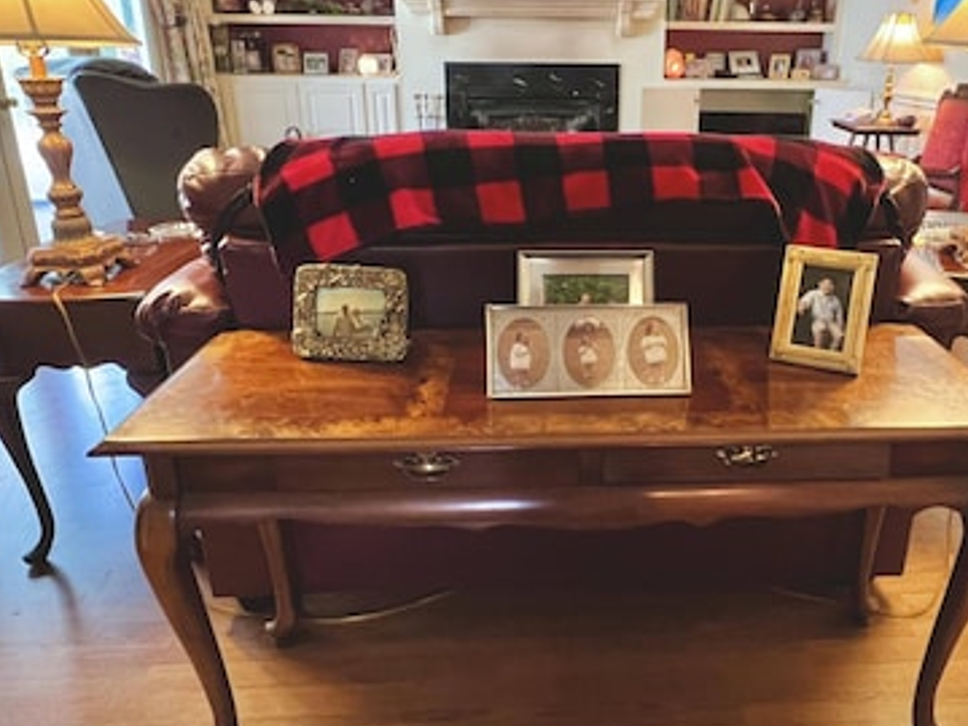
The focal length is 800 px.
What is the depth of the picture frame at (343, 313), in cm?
122.6
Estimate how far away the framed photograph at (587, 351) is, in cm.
113.3
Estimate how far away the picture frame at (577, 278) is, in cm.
120.9
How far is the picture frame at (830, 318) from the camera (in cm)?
121.0
